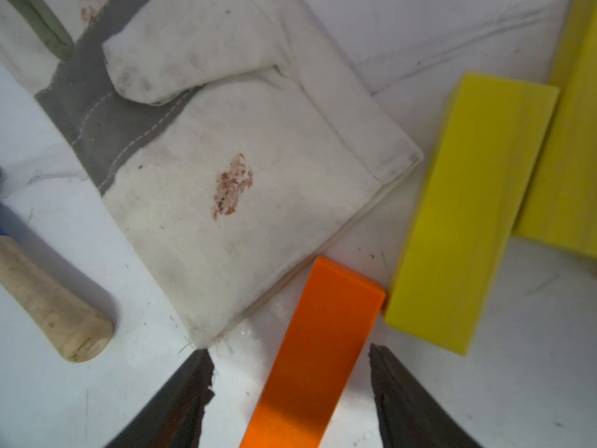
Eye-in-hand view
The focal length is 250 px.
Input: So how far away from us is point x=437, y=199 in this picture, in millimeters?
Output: 96 millimeters
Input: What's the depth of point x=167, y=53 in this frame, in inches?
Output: 4.6 inches
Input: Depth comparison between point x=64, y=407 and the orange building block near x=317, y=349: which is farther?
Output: Point x=64, y=407
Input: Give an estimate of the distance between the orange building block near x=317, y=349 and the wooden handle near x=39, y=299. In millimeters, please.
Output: 151 millimeters
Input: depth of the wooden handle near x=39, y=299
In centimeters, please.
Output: 13.0 centimeters
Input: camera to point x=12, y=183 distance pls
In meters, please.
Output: 0.152 meters
